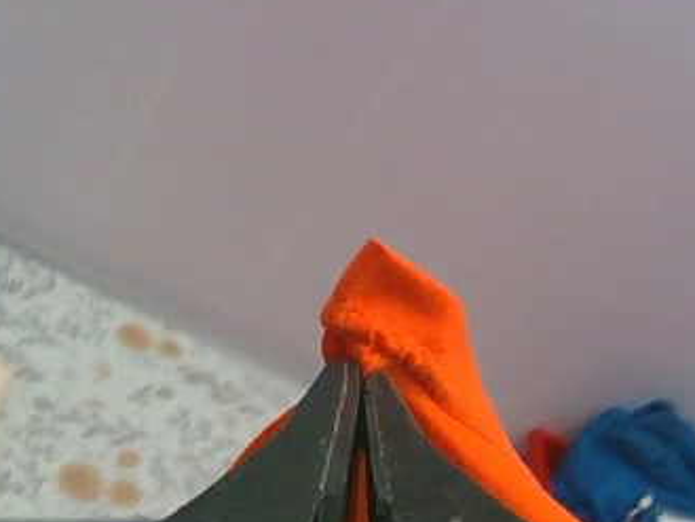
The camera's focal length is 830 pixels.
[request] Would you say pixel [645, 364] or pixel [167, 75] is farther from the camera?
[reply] pixel [645, 364]
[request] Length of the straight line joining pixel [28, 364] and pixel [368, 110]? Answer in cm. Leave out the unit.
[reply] 40.7
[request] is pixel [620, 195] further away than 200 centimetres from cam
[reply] Nope
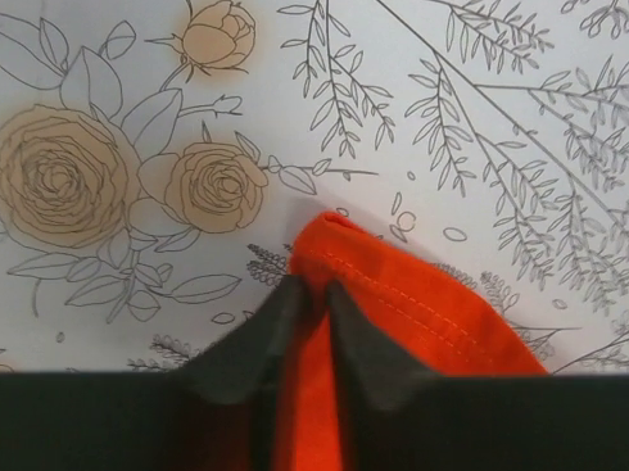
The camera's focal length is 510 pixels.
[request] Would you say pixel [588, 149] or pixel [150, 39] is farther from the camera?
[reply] pixel [588, 149]
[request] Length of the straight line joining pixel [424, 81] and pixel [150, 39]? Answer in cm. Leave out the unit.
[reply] 7.3
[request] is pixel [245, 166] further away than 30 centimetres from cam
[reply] Nope
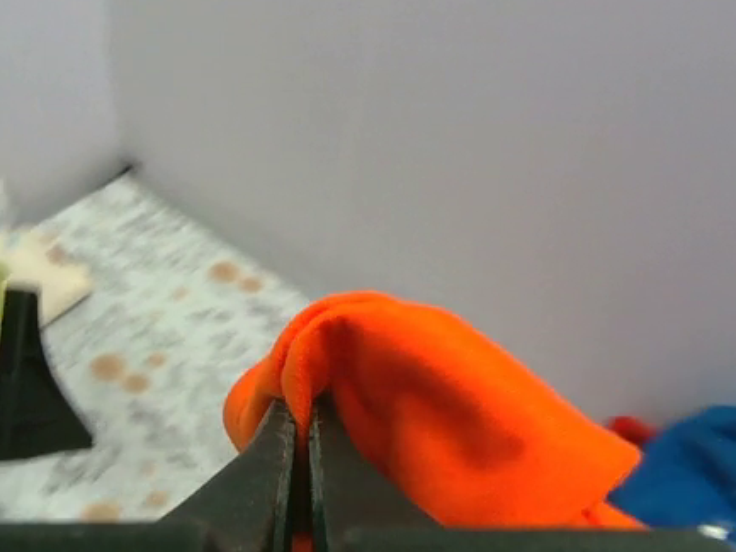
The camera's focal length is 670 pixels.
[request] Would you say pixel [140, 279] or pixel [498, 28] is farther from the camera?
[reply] pixel [140, 279]
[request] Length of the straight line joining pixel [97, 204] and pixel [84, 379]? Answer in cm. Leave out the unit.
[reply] 29.6
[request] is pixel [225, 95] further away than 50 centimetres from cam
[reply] Yep
